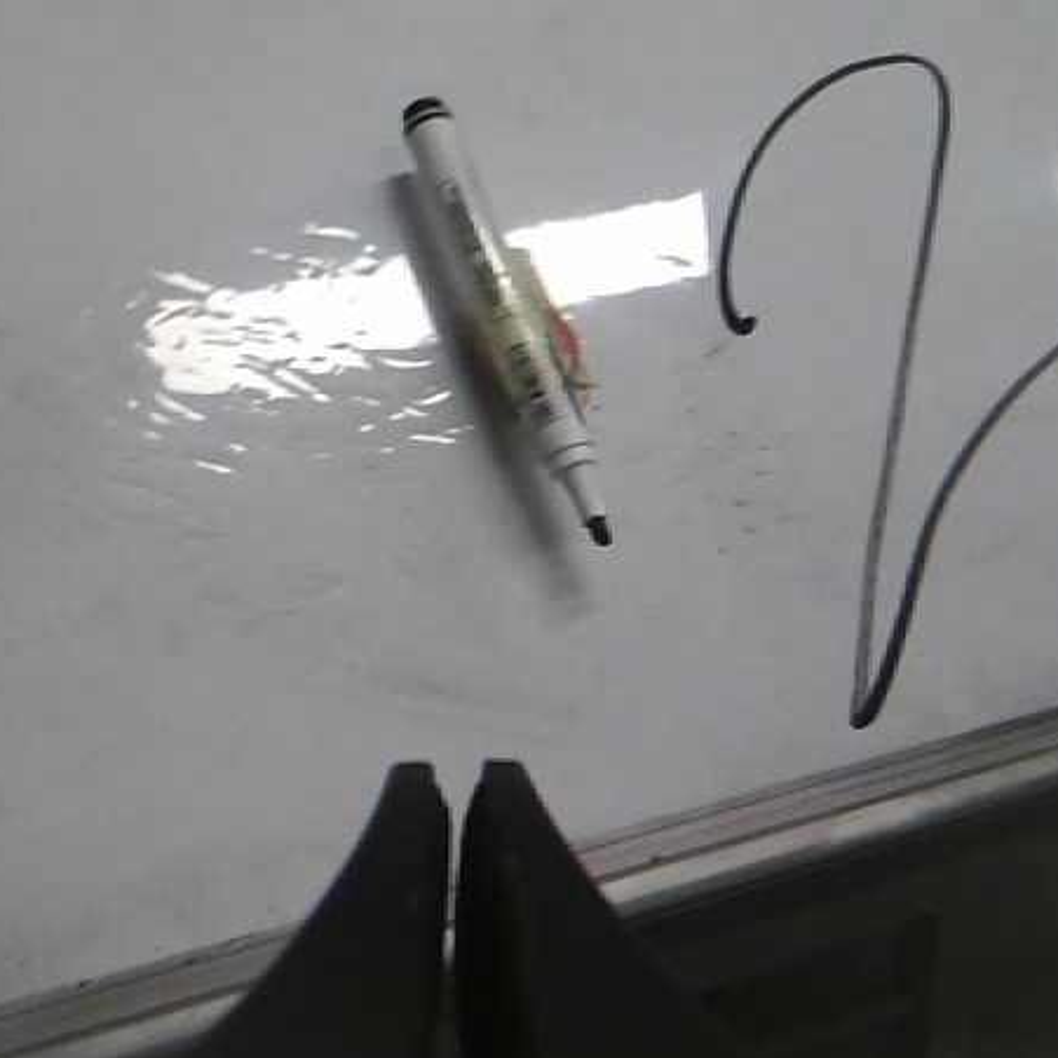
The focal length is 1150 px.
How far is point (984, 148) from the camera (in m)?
0.367
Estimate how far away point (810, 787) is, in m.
0.283
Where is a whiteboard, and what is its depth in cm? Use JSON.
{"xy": [123, 538], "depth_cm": 27.2}
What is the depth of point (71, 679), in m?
0.259
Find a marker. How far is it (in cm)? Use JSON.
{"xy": [514, 315], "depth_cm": 29.4}
